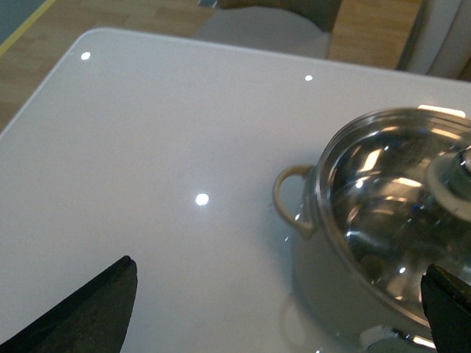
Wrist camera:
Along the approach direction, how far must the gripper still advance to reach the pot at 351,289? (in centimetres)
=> About 12.7 centimetres
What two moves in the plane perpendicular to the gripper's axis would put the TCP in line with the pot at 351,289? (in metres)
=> 0.076 metres right; 0.133 metres down
